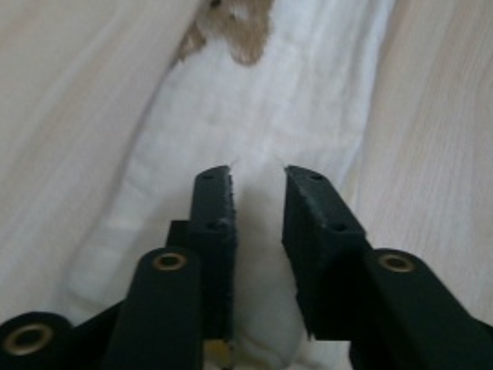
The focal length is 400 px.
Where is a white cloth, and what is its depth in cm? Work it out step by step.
Location: (270, 115)
Endpoints: (151, 105), (353, 173)
Span in the image = √((353 - 151)² + (173 - 105)²) = 213 px
Physical span ≈ 7.3 cm
Distance from the camera = focal length × physical span / span in the image = 400 × 7.3 / 213 = 13.7 cm
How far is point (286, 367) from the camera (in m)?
0.100
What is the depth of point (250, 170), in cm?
12.4
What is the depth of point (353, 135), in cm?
13.7
